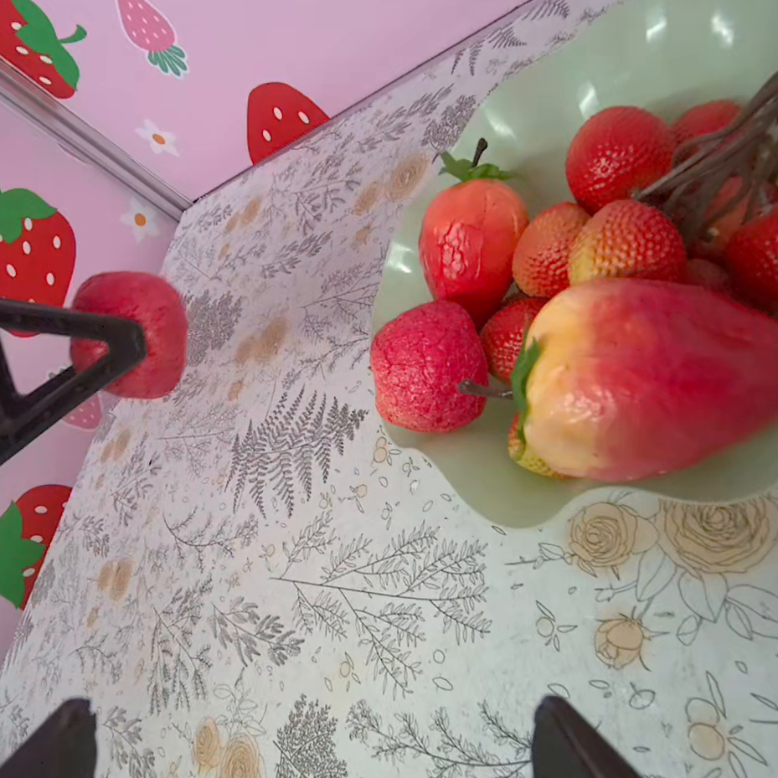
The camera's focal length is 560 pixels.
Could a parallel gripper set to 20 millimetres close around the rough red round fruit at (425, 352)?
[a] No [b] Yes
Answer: a
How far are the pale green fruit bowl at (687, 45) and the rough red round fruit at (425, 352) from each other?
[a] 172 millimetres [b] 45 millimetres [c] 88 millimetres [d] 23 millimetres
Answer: a
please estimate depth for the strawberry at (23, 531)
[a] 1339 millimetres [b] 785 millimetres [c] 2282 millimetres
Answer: b
